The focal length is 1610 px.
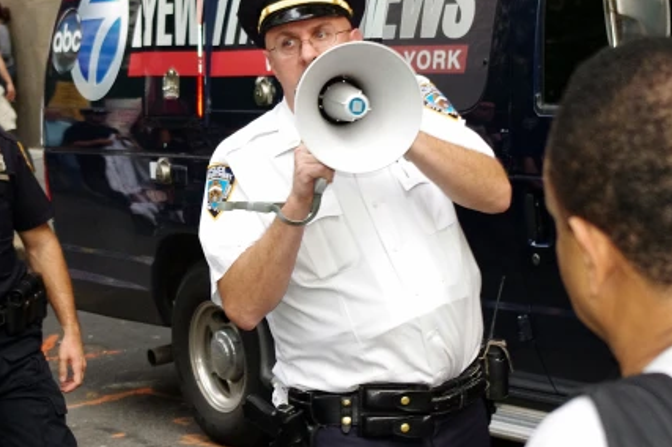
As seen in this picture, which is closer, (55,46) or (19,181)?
(19,181)

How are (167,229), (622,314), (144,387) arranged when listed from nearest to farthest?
(622,314) → (167,229) → (144,387)

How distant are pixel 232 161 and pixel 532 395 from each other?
219cm

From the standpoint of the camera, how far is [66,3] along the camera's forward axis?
7.91m

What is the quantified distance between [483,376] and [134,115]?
12.8 ft

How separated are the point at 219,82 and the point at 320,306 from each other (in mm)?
3345

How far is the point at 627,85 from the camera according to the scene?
5.51ft

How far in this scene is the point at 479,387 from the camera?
356 centimetres

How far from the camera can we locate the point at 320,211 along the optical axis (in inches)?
136

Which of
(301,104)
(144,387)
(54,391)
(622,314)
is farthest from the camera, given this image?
(144,387)

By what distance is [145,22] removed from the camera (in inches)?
286

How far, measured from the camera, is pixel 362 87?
3241 mm

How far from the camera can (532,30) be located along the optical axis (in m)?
5.31

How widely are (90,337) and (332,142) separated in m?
6.71

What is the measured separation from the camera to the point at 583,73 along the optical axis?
69.1 inches

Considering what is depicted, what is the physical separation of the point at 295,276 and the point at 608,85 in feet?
5.95

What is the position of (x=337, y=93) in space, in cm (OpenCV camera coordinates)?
(0, -26, 322)

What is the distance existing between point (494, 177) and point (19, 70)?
16.2m

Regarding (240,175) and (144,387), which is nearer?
(240,175)

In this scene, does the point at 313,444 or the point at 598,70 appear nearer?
the point at 598,70

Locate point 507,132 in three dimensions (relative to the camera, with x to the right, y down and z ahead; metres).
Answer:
(0.57, -0.30, 5.35)

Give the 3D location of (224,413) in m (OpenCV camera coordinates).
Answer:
(-0.48, 0.81, 6.89)

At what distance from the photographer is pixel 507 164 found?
5.36m
